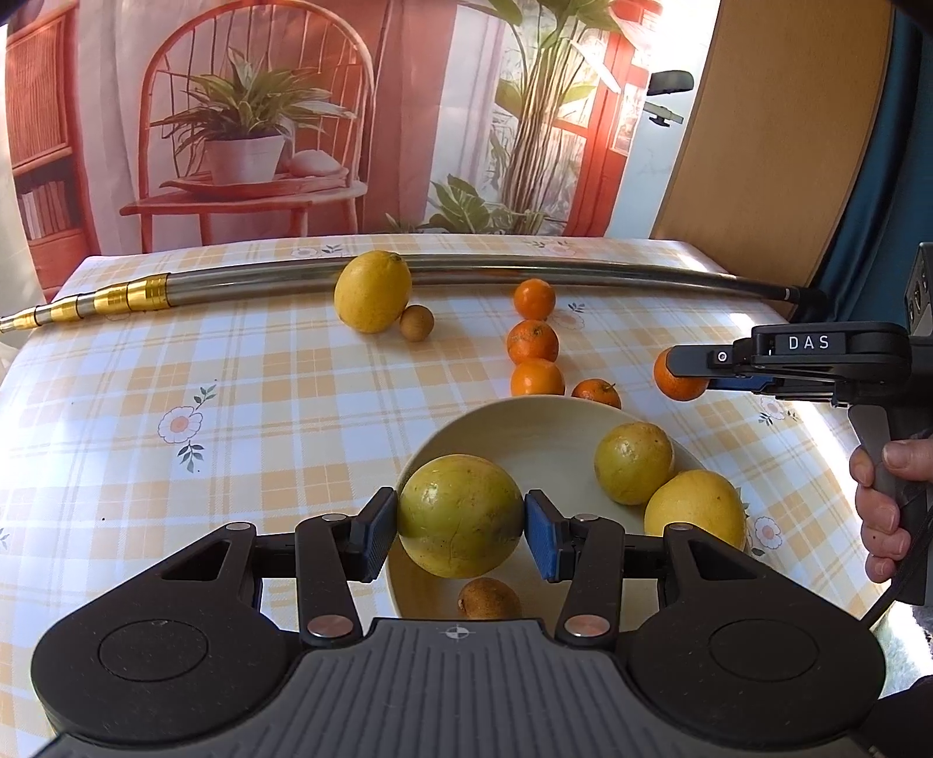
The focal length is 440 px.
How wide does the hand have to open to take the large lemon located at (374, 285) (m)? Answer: About 0.051 metres, judging by the image.
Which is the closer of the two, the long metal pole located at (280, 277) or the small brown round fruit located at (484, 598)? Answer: the small brown round fruit
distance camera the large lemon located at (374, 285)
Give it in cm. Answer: Around 28.7 centimetres.
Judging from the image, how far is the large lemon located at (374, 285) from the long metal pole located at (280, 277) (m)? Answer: Close to 0.105 metres.
